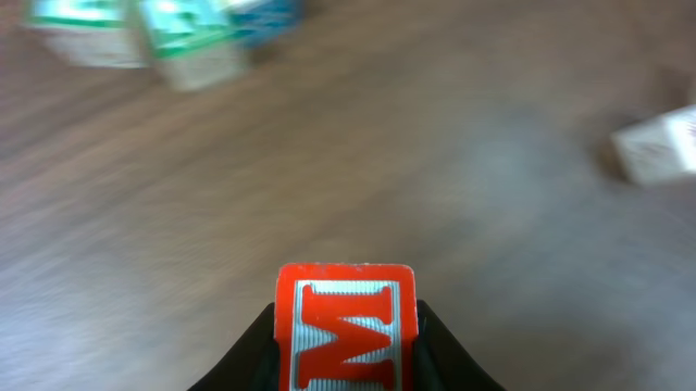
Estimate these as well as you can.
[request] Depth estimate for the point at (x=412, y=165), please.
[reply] 181 millimeters or so.
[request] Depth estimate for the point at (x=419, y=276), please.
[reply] 173 millimeters or so.
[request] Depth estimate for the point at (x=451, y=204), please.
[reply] 181 millimeters or so.
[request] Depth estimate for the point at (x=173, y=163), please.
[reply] 162 millimeters or so.
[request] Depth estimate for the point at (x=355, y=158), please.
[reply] 176 millimeters or so.
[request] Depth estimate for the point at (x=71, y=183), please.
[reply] 154 millimeters or so.
